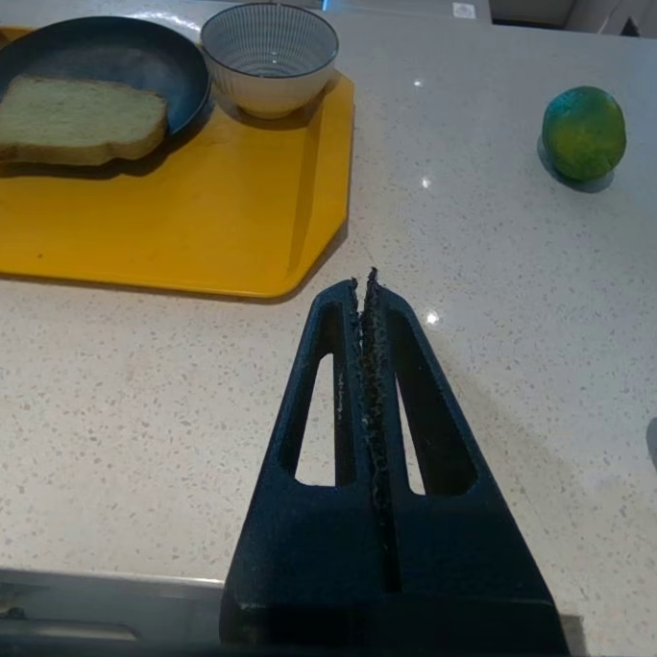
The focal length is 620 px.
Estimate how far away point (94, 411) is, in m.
0.382
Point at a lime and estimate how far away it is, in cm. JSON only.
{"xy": [584, 119], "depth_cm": 48.3}
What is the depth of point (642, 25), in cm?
150.8
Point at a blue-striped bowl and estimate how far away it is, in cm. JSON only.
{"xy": [268, 42], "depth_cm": 55.6}
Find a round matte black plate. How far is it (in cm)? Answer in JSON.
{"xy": [123, 50], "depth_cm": 57.2}
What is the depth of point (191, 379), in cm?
39.8
